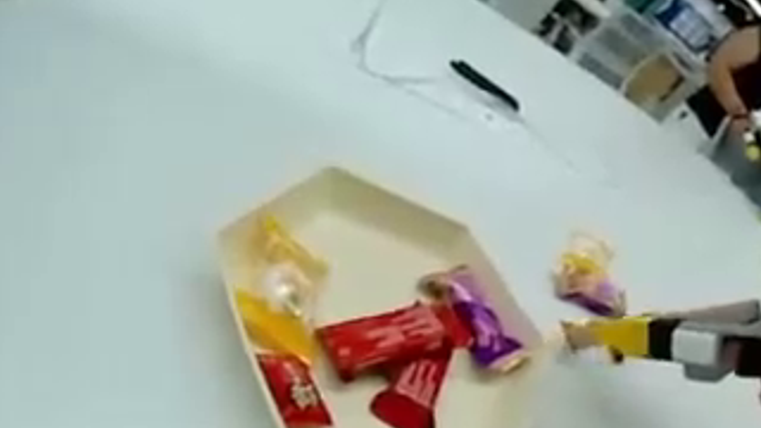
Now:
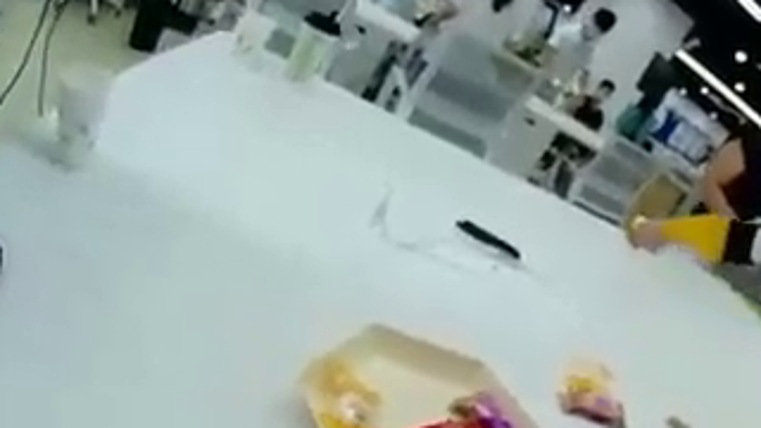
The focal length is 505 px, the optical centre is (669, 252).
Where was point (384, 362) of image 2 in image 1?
[336, 219]
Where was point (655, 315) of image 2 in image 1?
[657, 193]
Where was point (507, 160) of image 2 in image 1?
[510, 12]
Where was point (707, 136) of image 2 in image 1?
[711, 26]
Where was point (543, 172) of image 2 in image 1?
[543, 34]
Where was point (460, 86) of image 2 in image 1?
out of view
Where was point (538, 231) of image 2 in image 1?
[540, 86]
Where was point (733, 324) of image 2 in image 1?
[732, 216]
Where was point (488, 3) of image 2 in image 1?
out of view
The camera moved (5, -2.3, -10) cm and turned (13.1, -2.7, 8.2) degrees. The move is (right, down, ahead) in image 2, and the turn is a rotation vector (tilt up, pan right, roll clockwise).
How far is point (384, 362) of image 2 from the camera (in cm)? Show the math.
Same point in image 1: (336, 219)
Lens distortion: too large to triangulate
Depth by eye ≈ 38.2 cm
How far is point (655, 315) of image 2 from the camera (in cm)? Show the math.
Same point in image 1: (657, 193)
Lens distortion: small
Corrected for the turn = (657, 193) rotated by (-13.1, 2.7, -8.2) degrees = (681, 309)
Parallax in x = 681 - 655 = 26 px
Pixels from centre = 681 - 669 = 12 px
Depth = (focal length · move right - pixels from centre · move ahead) / parallax = (505 · 5 - 12 · (-10)) / 26 = (2525 - (-120)) / 26 = 2645 / 26 = 101.7 cm
